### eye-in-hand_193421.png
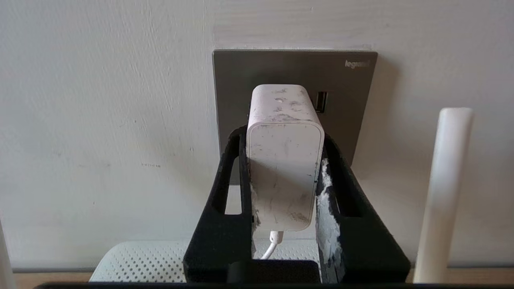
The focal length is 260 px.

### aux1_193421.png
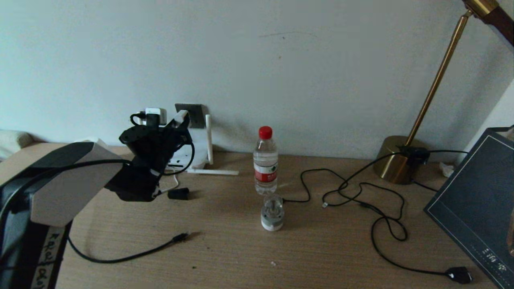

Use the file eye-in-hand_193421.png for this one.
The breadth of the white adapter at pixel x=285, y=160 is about 27 mm.
